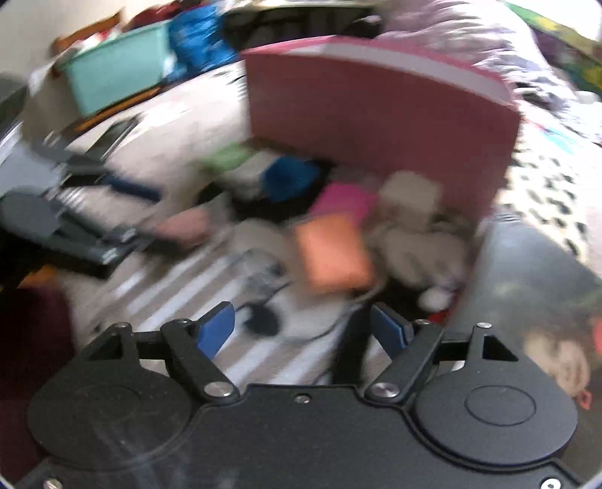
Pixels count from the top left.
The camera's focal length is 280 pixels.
Which of the two, the teal bin or the orange block at (337,262), is further from the camera?
[A] the orange block [B] the teal bin
B
What gripper opening do I need for the orange block at (337,262)?
[A] 25 mm [B] 41 mm
B
Determine the distance from the orange block at (337,262) to the teal bin at (122,67).
[A] 1235 mm [B] 8487 mm [C] 2348 mm [D] 4464 mm
A
